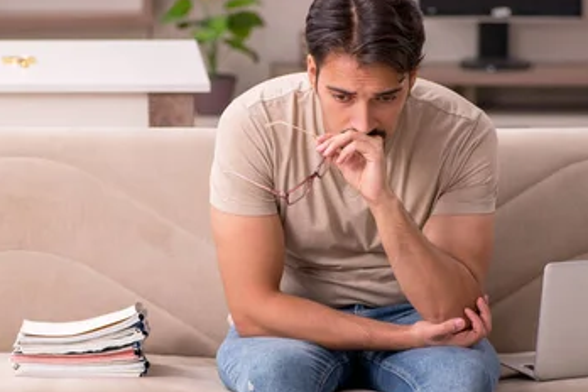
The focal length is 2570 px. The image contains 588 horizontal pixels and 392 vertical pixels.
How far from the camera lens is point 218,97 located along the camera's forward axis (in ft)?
32.6

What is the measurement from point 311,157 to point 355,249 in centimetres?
18

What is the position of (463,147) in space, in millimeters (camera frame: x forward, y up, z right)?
(4115, 77, 271)

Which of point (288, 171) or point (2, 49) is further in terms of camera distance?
point (2, 49)

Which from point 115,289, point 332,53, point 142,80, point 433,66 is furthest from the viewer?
point 433,66

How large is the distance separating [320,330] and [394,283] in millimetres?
242

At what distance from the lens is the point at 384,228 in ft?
12.9

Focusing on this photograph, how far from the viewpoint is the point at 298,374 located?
3.86 m

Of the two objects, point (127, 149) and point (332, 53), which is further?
point (127, 149)

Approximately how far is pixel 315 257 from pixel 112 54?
3028mm

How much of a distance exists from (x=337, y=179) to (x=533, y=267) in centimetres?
70

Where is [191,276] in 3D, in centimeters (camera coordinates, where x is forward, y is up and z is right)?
(463, -14, -18)

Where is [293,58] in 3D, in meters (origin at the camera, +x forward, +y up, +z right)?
(10.49, 0.56, 0.00)

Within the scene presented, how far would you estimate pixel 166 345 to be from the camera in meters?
4.63

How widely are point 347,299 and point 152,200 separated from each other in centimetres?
58

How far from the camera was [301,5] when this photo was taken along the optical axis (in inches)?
412

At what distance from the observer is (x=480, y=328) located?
4.03 m

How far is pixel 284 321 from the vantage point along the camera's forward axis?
4.02 metres

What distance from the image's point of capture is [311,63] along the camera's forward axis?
13.0 ft

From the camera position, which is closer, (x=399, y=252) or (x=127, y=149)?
(x=399, y=252)

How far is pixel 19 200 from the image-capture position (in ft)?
15.2

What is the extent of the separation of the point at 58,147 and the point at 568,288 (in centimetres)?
115

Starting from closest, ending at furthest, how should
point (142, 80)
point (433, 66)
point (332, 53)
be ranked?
point (332, 53) → point (142, 80) → point (433, 66)
